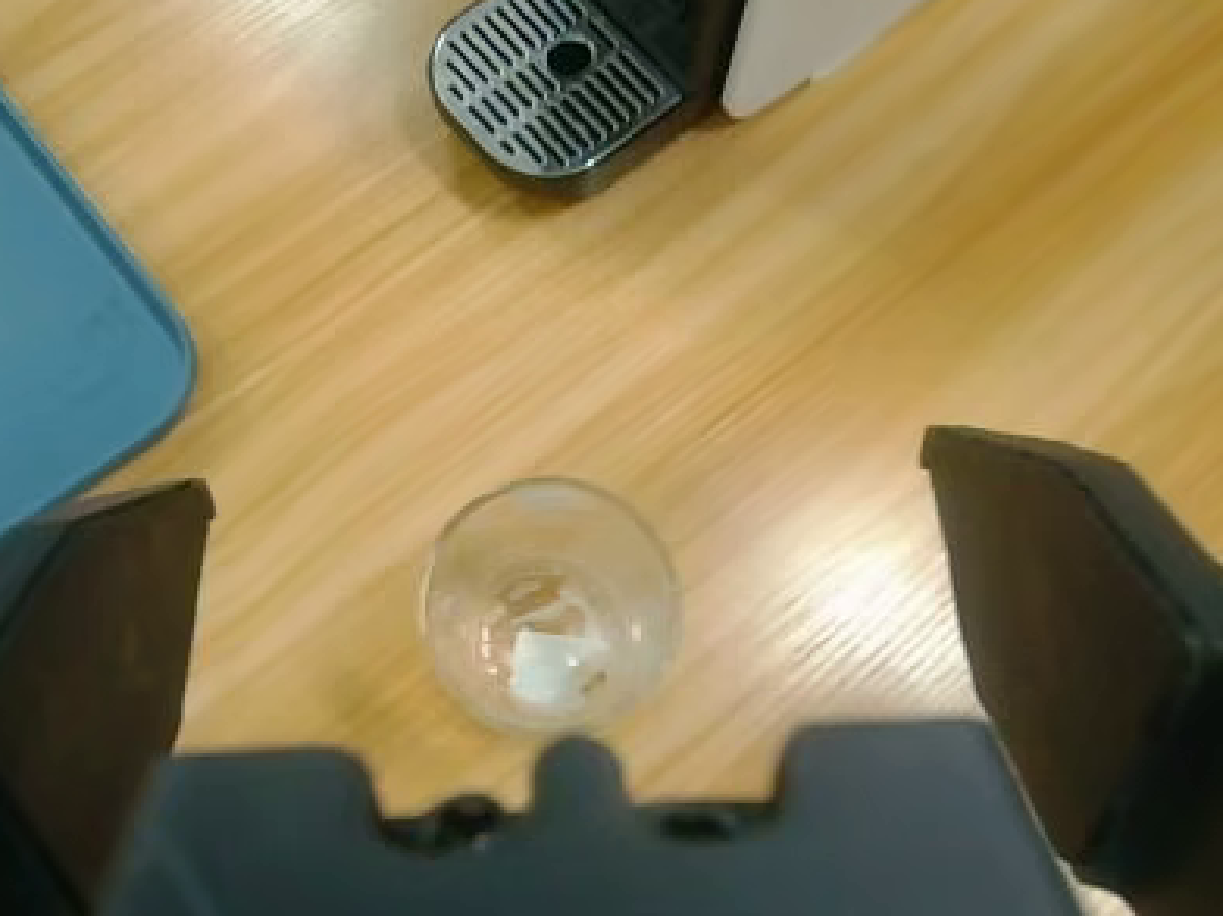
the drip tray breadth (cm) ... 8.6
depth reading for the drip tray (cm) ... 35.7
